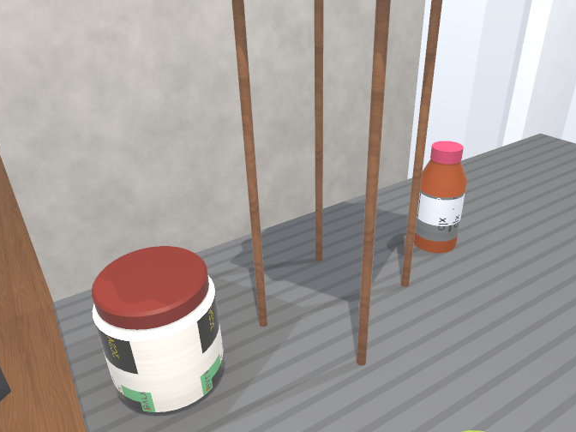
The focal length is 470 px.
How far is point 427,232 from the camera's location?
508 millimetres

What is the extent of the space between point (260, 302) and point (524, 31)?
2356 mm

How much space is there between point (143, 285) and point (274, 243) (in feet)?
0.765

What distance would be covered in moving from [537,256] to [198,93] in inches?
21.33

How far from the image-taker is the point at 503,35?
2287mm

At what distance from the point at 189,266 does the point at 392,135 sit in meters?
0.796

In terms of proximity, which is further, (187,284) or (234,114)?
(234,114)

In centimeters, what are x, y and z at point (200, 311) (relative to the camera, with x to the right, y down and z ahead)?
(-6.1, 6.7, 32.5)

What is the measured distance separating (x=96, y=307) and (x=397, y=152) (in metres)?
0.877

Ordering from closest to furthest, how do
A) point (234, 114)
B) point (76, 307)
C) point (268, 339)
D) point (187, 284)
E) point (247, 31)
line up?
point (187, 284), point (268, 339), point (76, 307), point (247, 31), point (234, 114)

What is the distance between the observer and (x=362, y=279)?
34.1cm

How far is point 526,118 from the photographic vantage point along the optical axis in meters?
1.690

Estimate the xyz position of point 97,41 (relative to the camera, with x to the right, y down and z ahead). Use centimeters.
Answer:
(-26.9, -24.6, 65.3)

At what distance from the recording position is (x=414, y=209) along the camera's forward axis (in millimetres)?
423

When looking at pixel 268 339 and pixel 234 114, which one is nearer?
pixel 268 339

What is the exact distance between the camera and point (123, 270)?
0.340m

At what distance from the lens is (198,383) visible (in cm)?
34.2

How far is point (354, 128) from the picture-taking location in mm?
978

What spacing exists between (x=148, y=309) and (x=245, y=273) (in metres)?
0.197

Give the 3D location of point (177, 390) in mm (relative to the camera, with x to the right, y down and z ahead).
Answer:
(-79, 125, 333)

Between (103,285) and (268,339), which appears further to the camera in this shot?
(268,339)

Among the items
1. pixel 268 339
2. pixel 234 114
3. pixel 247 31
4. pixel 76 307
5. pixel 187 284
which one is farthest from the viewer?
pixel 234 114

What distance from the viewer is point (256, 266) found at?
0.390 m
